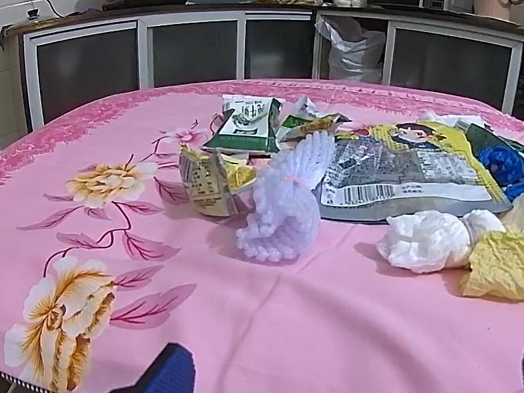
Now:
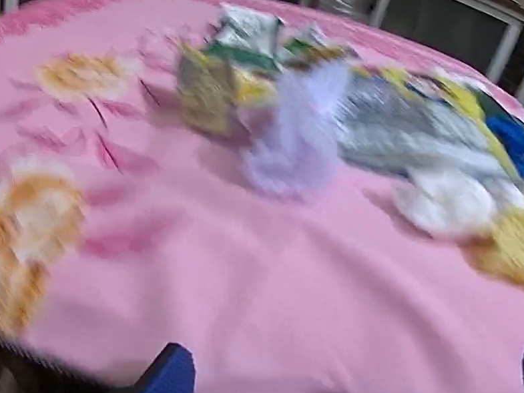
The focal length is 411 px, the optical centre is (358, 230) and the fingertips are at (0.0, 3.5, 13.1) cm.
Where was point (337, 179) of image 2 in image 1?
[324, 237]
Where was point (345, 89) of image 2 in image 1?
[332, 154]
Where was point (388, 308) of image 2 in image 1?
[365, 341]
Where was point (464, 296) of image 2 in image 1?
[441, 321]
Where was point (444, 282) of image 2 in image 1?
[421, 312]
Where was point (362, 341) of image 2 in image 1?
[342, 371]
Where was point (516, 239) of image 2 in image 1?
[494, 259]
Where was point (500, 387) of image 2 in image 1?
out of view
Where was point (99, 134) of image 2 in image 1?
[125, 231]
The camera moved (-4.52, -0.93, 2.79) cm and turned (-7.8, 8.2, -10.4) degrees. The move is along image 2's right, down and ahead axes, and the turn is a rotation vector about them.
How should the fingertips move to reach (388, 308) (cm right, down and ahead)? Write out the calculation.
Match in image 1: (365, 341)
Lens distortion: small
Corrected for the turn = (365, 341) rotated by (7.8, -8.2, 10.4) degrees = (292, 278)
Shift in x = 292 - 388 = -96 px
Pixels from centre = 292 - 358 = -66 px
Depth = (focal length * move right - pixels from centre * move ahead) / shift = (411 * (-4.52) - (-66) * 2.79) / (-96) = (-1857.72 - (-184.14)) / (-96) = -1673.58 / (-96) = 17.4 cm
Right of the camera = (x - centre x) * depth / focal length = (388 - 358) * 17.4 / 411 = 1.3 cm
Down from the camera = (y - centre y) * depth / focal length = (308 - 230) * 17.4 / 411 = 3.3 cm
From the fingertips = (right, down, depth) - fingertips = (1.3, 3.3, 17.4) - (0.0, 3.5, 13.1) = (1.3, -0.2, 4.3) cm
Would closing now pinch that exact spot? no
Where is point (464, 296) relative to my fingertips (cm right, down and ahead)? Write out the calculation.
Match in image 1: (441, 321)
Lens distortion: small
Corrected for the turn = (441, 321) rotated by (7.8, -8.2, 10.4) degrees = (368, 271)
Shift in x = 368 - 464 = -96 px
Pixels from centre = 368 - 358 = 10 px
Depth = (focal length * move right - pixels from centre * move ahead) / shift = (411 * (-4.52) - 10 * 2.79) / (-96) = (-1857.72 - 27.9) / (-96) = -1885.62 / (-96) = 19.6 cm
Right of the camera ~ 5.3 cm
Down from the camera ~ 3.3 cm
From the fingertips = (right, down, depth) - fingertips = (5.3, 3.3, 19.6) - (0.0, 3.5, 13.1) = (5.3, -0.2, 6.5) cm
Would closing now pinch that exact spot? no
